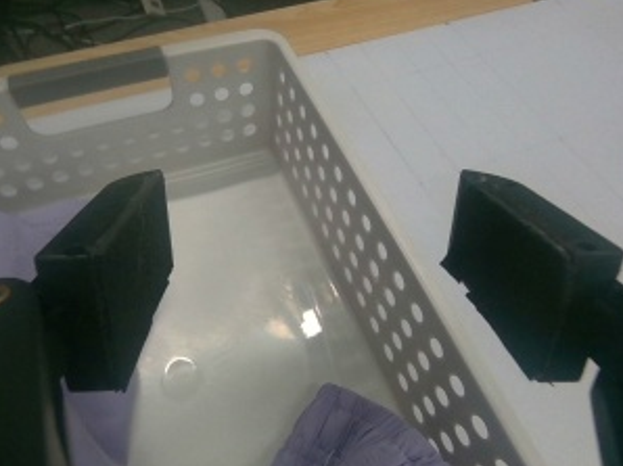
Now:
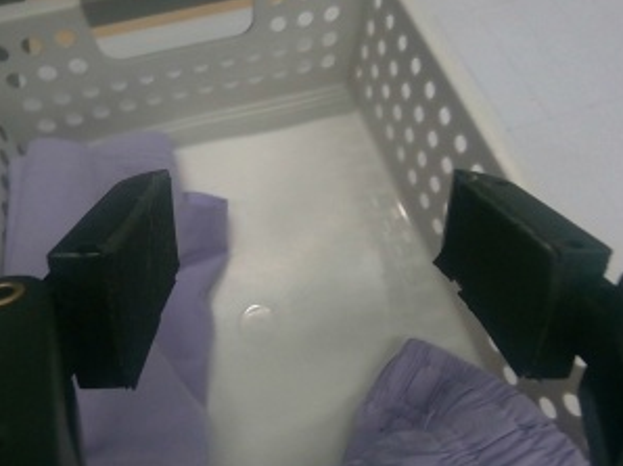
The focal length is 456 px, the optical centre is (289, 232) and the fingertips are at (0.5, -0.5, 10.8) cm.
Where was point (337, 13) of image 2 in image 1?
[251, 88]
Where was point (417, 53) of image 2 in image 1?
[312, 120]
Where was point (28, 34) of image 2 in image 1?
out of view
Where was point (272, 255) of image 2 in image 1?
[196, 311]
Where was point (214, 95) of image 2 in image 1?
[144, 164]
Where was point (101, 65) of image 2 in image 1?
[32, 141]
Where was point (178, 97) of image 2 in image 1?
[109, 167]
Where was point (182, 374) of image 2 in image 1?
[97, 433]
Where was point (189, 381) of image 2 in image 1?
[104, 439]
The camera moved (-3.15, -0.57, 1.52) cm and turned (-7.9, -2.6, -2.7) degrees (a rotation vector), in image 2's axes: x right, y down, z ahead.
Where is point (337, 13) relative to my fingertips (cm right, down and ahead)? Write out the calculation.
In image 1: (251, 88)
Lens distortion: small
With the camera's turn undone = (251, 88) rotated by (7.9, 2.6, 2.7) degrees = (279, 14)
Disparity in x = 279 - 337 = -58 px
Pixels from centre = 279 - 289 = -10 px
Depth = (focal length * move right - pixels from centre * move ahead) / disparity = (456 * (-3.15) - (-10) * 1.52) / (-58) = (-1436.4 - (-15.2)) / (-58) = -1421.2 / (-58) = 24.5 cm
Right of the camera = (x - centre x) * depth / focal length = (337 - 289) * 24.5 / 456 = 2.6 cm
Down from the camera = (y - centre y) * depth / focal length = (13 - 232) * 24.5 / 456 = -11.8 cm
From the fingertips = (right, down, depth) - fingertips = (2.6, -11.8, 24.5) - (0.5, -0.5, 10.8) = (2.1, -11.3, 13.7) cm
Is that point where the fingertips would close? no
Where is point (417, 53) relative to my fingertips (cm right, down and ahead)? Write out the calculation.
In image 1: (312, 120)
Lens distortion: small
With the camera's turn undone = (312, 120) rotated by (7.9, 2.6, 2.7) degrees = (341, 52)
Disparity in x = 341 - 417 = -76 px
Pixels from centre = 341 - 289 = 52 px
Depth = (focal length * move right - pixels from centre * move ahead) / disparity = (456 * (-3.15) - 52 * 1.52) / (-76) = (-1436.4 - 79.04) / (-76) = -1515.44 / (-76) = 19.9 cm
Right of the camera = (x - centre x) * depth / focal length = (417 - 289) * 19.9 / 456 = 5.6 cm
Down from the camera = (y - centre y) * depth / focal length = (53 - 232) * 19.9 / 456 = -7.8 cm
From the fingertips = (right, down, depth) - fingertips = (5.6, -7.8, 19.9) - (0.5, -0.5, 10.8) = (5.1, -7.3, 9.1) cm
Is that point where the fingertips would close? no
